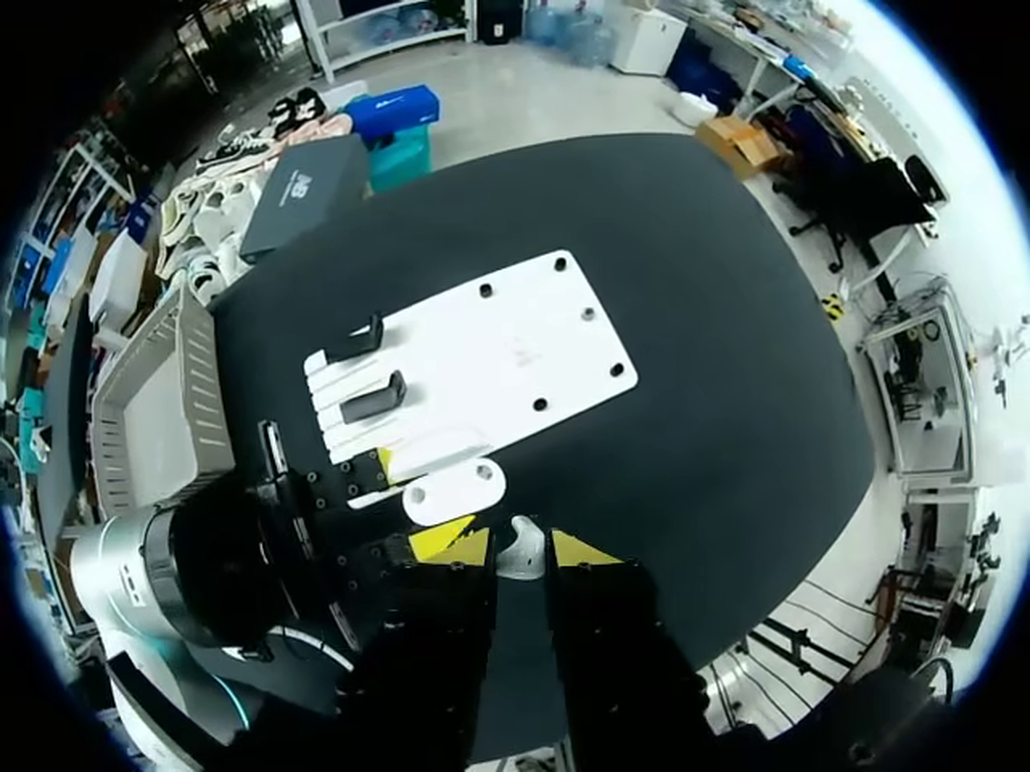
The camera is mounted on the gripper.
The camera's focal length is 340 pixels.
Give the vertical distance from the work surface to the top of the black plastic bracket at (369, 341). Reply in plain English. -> Its top is 42 millimeters up.
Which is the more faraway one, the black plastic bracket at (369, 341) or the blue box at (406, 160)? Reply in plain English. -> The blue box sits farther back.
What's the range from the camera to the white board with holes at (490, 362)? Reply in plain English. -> 306 millimeters from the camera.
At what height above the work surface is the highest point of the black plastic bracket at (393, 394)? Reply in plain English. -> Its top is 39 millimeters up.
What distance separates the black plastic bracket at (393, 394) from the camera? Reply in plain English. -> Approximately 273 millimeters.
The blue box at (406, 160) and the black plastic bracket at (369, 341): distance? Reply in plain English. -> Roughly 1004 millimeters.
